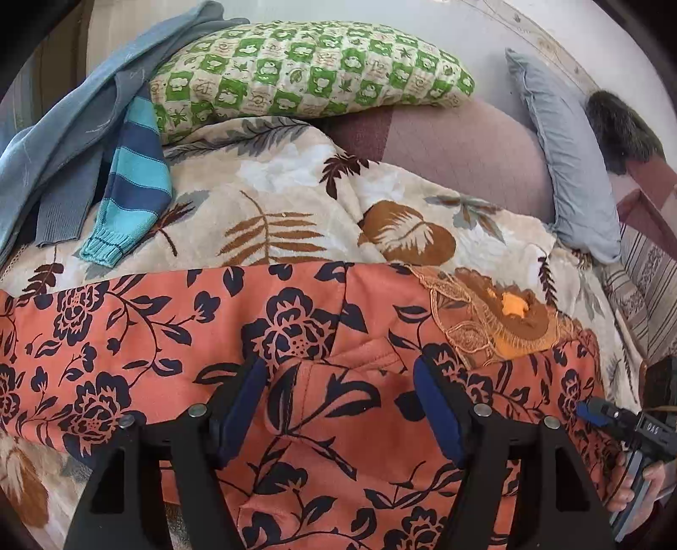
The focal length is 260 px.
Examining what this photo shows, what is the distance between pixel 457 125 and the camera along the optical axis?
1.232ft

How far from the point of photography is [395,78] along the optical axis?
27.7 cm

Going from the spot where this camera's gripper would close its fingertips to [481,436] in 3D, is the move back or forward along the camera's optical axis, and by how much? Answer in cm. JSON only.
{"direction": "back", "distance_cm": 6.9}

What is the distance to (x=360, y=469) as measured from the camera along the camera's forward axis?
128mm

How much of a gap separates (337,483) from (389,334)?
110 millimetres

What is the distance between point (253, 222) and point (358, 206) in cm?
12.0

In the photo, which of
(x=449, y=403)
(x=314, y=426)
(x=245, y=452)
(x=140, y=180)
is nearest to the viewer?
(x=449, y=403)

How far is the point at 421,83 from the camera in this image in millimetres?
284

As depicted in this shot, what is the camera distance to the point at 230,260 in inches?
8.18

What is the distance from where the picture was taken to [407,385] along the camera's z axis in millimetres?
160

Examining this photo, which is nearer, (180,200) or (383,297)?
(383,297)

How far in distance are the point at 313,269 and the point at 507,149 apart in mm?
515

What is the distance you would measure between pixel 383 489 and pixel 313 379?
0.278 feet

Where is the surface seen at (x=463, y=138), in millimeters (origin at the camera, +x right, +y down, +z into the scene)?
(239, -291, 389)

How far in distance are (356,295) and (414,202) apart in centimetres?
23.1

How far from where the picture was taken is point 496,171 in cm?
42.4

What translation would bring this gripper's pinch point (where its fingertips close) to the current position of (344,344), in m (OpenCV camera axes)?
(0.005, 0.001, 0.043)

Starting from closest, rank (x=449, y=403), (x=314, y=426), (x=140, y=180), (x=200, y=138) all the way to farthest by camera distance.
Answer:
(x=449, y=403) → (x=314, y=426) → (x=140, y=180) → (x=200, y=138)

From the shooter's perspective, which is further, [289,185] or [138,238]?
[289,185]

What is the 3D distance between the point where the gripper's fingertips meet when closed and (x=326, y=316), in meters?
0.05

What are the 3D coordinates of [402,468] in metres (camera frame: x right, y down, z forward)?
(0.042, 0.113, 0.134)

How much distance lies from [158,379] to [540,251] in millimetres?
534

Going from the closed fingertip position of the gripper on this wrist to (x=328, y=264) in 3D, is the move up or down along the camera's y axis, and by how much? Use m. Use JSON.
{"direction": "up", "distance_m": 0.056}

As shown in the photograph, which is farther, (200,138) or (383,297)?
(200,138)

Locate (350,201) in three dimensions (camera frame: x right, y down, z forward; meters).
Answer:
(0.015, -0.104, 0.289)

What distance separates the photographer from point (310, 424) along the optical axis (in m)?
0.13

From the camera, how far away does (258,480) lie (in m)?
0.11
